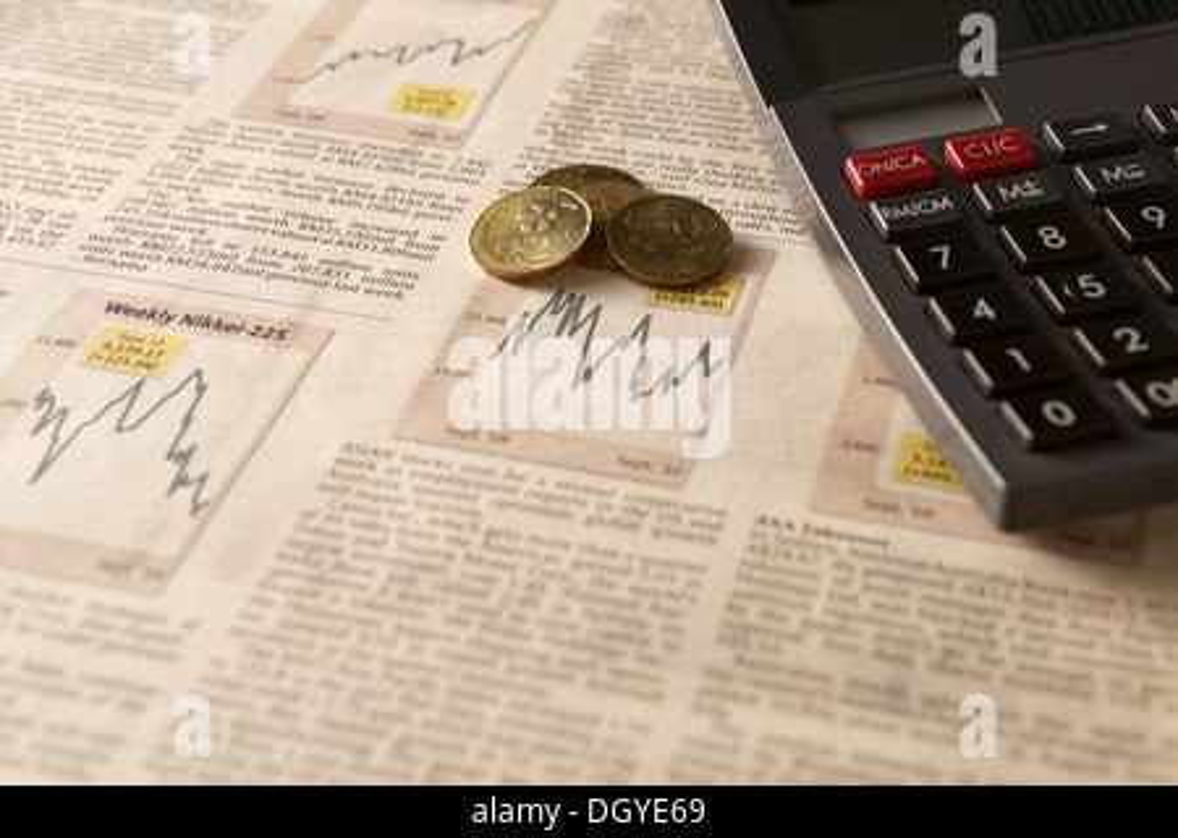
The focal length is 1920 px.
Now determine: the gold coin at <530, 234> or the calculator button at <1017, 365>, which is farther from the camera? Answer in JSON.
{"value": "gold coin"}
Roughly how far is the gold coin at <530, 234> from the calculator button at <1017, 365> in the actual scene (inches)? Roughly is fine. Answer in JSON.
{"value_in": 4}
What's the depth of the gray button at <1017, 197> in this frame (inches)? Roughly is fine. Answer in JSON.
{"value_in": 13}
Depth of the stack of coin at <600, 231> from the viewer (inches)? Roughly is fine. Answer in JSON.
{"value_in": 14}
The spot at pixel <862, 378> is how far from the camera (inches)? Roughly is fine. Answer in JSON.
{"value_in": 13}
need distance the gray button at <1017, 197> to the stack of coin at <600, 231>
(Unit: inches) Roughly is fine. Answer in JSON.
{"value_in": 3}
